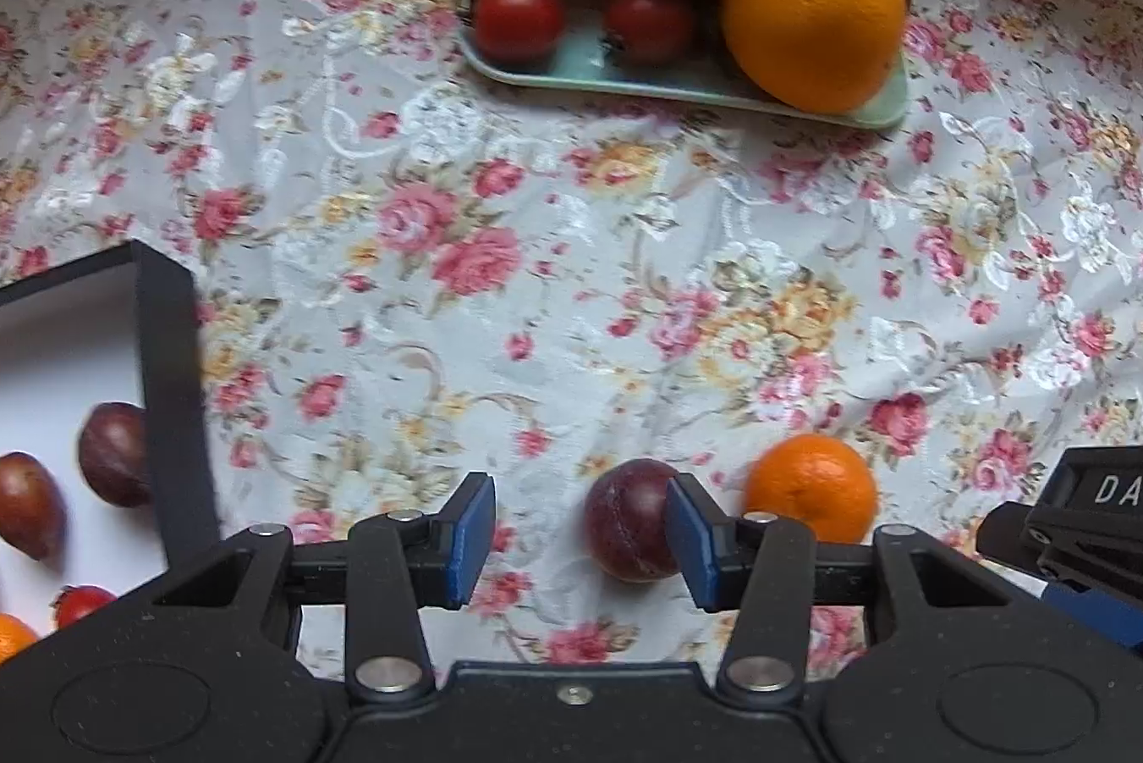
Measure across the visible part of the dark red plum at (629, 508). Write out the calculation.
Real size ≈ 3.5 cm
Edges: (629, 461), (629, 583)
Size in the image = 583 - 461 = 122 px
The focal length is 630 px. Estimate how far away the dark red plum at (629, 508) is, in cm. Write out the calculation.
Distance from the camera = focal length × real size / size in the image = 630 × 3.5 / 122 = 18.1 cm
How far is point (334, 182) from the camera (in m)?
0.213
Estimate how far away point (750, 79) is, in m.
0.222
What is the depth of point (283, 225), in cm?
20.8
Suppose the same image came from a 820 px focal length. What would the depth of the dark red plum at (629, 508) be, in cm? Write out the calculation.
Distance from the camera = focal length × real size / size in the image = 820 × 3.5 / 122 = 23.5 cm
